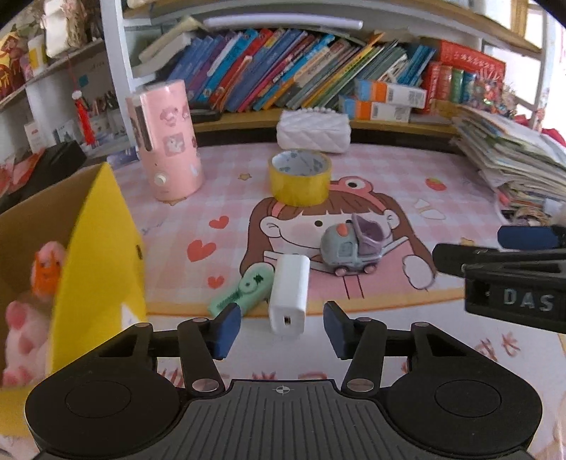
the point at (x=273, y=342) depth (inches) = 8
the point at (x=252, y=205) depth (inches) = 13
the point at (x=506, y=297) depth (inches) = 3
